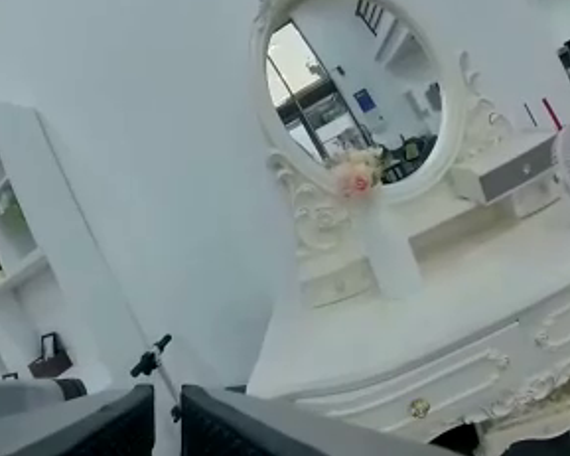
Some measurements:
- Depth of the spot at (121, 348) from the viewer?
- 892 mm
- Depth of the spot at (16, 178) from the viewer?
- 728 mm
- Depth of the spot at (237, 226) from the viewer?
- 938 mm
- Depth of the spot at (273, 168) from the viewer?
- 883 mm
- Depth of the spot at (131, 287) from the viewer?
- 993 mm
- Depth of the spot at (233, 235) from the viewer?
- 943 mm
